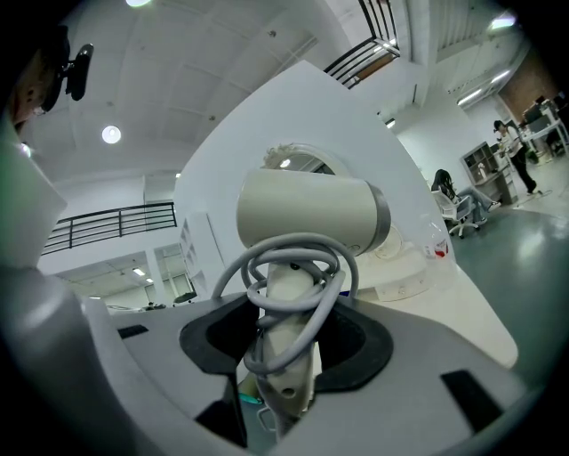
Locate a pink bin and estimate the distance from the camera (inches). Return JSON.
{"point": null, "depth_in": null}
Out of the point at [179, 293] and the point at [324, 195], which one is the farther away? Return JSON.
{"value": "point at [179, 293]"}
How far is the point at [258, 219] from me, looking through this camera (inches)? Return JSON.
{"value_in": 3}
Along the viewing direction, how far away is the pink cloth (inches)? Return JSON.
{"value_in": null}
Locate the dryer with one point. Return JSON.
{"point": [306, 214]}
